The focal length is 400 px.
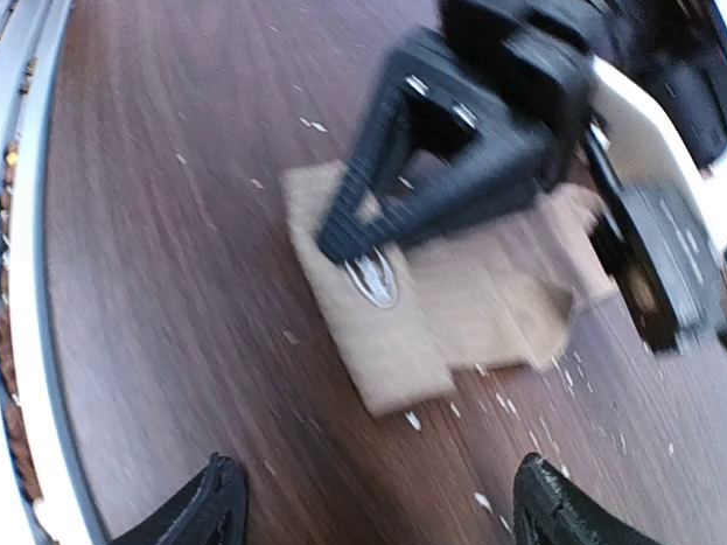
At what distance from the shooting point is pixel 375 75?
232 mm

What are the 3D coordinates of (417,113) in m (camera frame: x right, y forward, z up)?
(0.019, 0.133, 0.057)

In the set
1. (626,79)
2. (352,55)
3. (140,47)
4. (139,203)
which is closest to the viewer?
(626,79)

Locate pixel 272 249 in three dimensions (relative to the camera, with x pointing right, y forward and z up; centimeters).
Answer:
(-3.3, 13.9, 0.8)

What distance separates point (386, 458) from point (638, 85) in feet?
0.610

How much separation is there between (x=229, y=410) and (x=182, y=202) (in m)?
0.077

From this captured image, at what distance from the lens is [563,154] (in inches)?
4.59

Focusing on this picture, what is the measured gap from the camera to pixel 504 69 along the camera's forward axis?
9.8 centimetres

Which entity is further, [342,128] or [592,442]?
[342,128]

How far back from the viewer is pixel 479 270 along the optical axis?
0.170m

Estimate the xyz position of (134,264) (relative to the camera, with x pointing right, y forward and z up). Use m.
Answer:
(-0.076, 0.116, 0.003)

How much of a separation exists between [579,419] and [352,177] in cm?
14.2

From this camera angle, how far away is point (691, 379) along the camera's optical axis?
0.683ft

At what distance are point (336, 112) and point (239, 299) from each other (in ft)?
0.389

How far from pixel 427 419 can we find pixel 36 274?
0.141 m

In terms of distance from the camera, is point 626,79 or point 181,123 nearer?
point 626,79

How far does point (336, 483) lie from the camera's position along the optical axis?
10.6 centimetres

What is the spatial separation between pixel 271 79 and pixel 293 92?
1.5 cm

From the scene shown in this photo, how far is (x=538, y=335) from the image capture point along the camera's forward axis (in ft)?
0.533

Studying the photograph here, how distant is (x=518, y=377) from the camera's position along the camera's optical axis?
15.1cm

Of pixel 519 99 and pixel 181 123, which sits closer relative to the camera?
pixel 519 99

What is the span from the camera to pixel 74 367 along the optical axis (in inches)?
3.65

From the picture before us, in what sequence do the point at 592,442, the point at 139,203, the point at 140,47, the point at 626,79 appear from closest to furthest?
the point at 626,79, the point at 139,203, the point at 592,442, the point at 140,47
